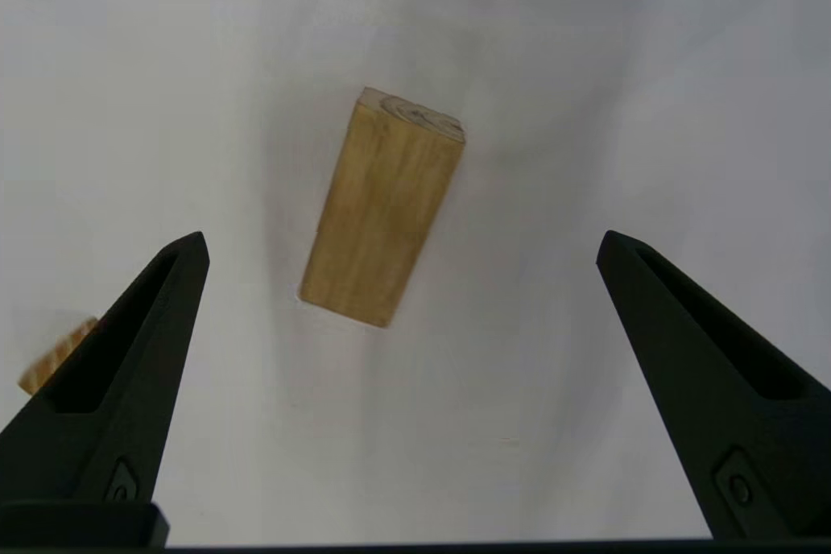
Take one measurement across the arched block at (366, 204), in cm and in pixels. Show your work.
True size ≈ 2.9 cm
Edge pixels: (328, 191), (430, 228)
Apparent size = √((430 - 328)² + (228 - 191)²) = 109 px
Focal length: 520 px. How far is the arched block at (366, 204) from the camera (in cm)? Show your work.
Distance = focal length × true size / apparent size = 520 × 2.9 / 109 = 13.8 cm
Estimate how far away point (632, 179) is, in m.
0.159
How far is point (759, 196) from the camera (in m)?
0.158
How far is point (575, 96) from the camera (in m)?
0.149
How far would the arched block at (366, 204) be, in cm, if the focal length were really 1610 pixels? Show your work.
Distance = focal length × true size / apparent size = 1610 × 2.9 / 109 = 42.8 cm
